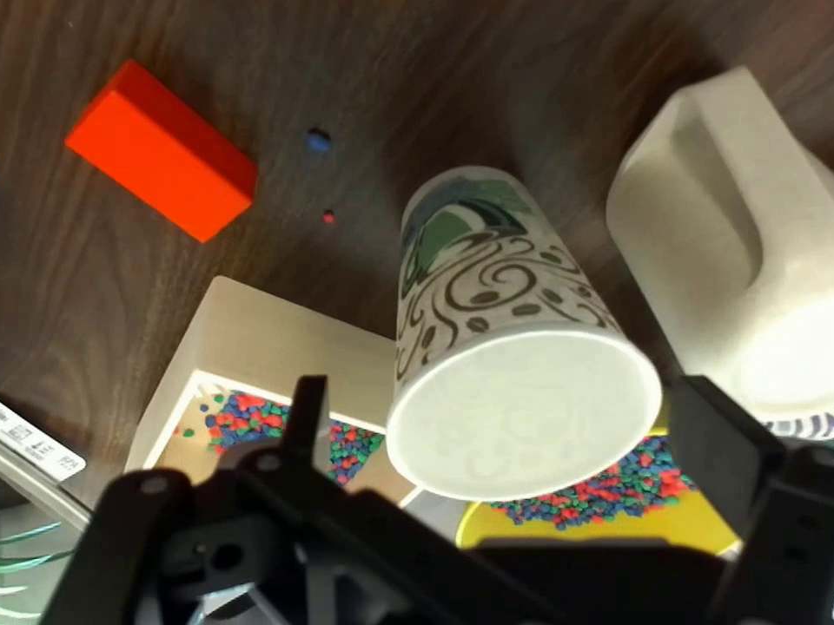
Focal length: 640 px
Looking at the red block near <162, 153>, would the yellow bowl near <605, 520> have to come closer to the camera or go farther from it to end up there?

Closer

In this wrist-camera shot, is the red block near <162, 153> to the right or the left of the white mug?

Left

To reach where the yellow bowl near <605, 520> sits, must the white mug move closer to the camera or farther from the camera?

Farther

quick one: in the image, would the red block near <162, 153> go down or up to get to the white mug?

Down

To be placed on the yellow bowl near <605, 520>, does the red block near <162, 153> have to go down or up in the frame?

Down

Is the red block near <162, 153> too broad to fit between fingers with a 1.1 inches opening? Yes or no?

Yes

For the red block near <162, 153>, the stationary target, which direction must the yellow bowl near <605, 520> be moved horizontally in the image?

Left

